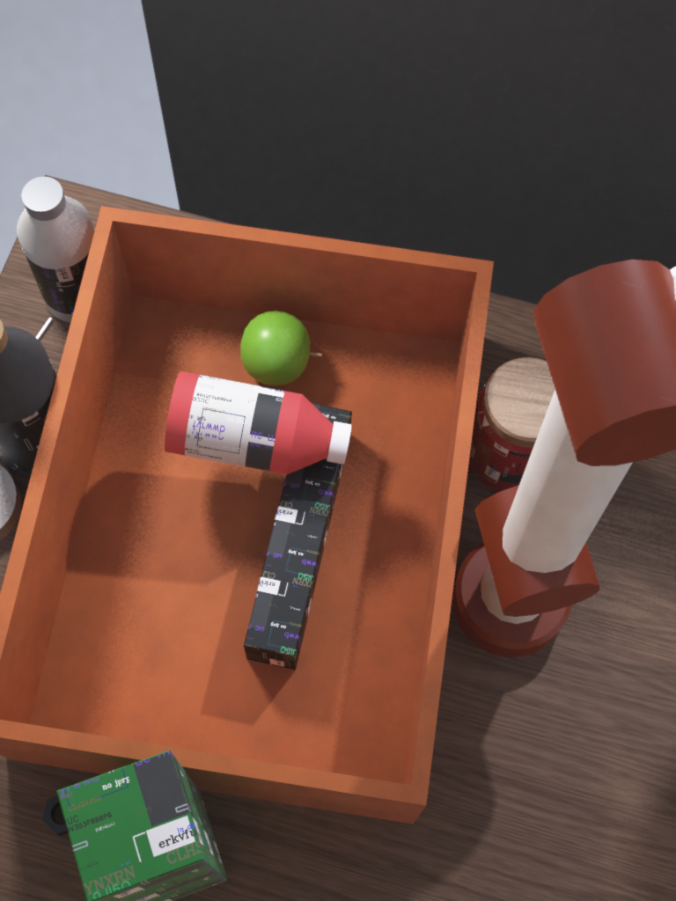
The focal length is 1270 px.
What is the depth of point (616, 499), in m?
1.01
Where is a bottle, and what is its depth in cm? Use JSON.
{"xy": [250, 426], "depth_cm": 91.4}
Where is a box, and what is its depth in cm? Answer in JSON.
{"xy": [141, 833], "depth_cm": 71.8}
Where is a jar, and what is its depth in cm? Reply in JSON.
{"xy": [509, 421], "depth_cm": 91.6}
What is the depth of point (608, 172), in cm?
130.4
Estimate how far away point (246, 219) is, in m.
1.60
